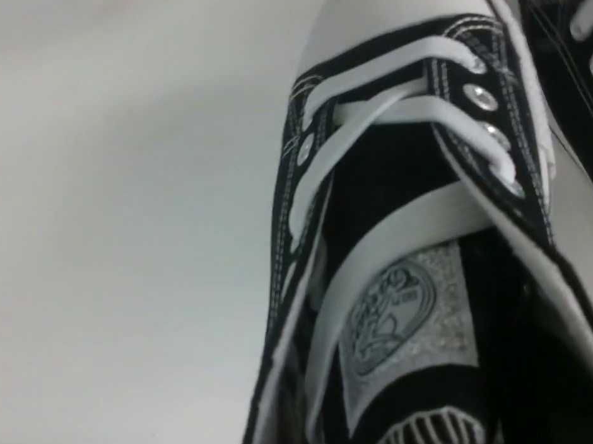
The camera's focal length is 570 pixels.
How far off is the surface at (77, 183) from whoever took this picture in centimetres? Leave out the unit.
31.7
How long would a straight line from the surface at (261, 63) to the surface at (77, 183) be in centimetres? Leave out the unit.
11.9
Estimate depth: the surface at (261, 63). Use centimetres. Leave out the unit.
29.7
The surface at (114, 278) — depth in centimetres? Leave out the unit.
31.2
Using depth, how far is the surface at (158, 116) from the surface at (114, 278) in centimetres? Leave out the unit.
9.0
